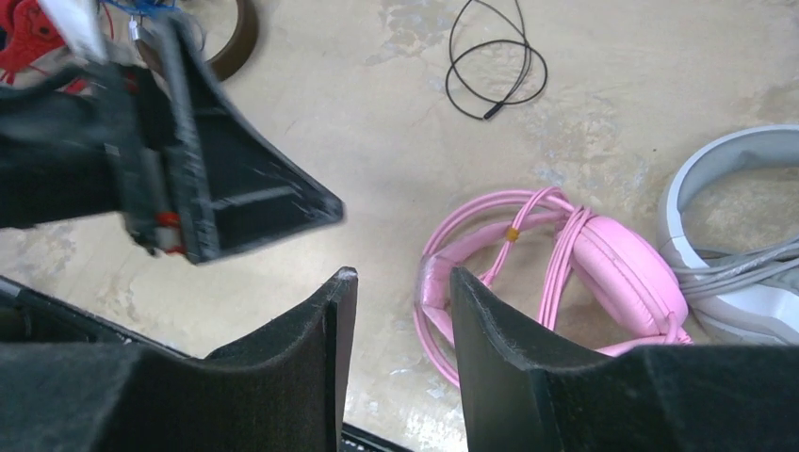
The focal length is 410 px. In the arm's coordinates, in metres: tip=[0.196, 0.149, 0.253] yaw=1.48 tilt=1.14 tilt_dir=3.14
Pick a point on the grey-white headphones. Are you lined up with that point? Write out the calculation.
Grey-white headphones: at (736, 286)
Where the gripper would land if lowered vertically: (458, 308)
Offset right in the image ≈ 0.198 m
Offset up in the image ≈ 0.007 m
Image right, in the arm's axes = (cos(yaw), sin(yaw)) = (cos(1.48), sin(1.48)) = (0.091, 0.996)
Image up, in the arm's axes = (-sin(yaw), cos(yaw)) = (-0.996, 0.091)
Move = offset right × image right + offset up × image up = 0.198 × (0.091, 0.996) + 0.007 × (-0.996, 0.091) = (0.011, 0.198) m
Target = tip + move = (0.196, 0.149) + (0.011, 0.198) = (0.207, 0.347) m
Distance to move = √(0.011² + 0.198²) = 0.198 m
Lined up (within 0.02 m)? 0.198 ≥ 0.02, so no
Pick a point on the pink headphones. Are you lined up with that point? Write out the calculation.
Pink headphones: at (623, 270)
Where the gripper would land if lowered vertically: (458, 308)
Offset right in the image ≈ 0.119 m
Offset up in the image ≈ 0.018 m
Image right, in the arm's axes = (cos(yaw), sin(yaw)) = (cos(1.48), sin(1.48)) = (0.091, 0.996)
Image up, in the arm's axes = (-sin(yaw), cos(yaw)) = (-0.996, 0.091)
Move = offset right × image right + offset up × image up = 0.119 × (0.091, 0.996) + 0.018 × (-0.996, 0.091) = (-0.007, 0.120) m
Target = tip + move = (0.196, 0.149) + (-0.007, 0.120) = (0.189, 0.269) m
Distance to move = √((-0.007)² + 0.120²) = 0.120 m
Lined up (within 0.02 m)? 0.120 ≥ 0.02, so no
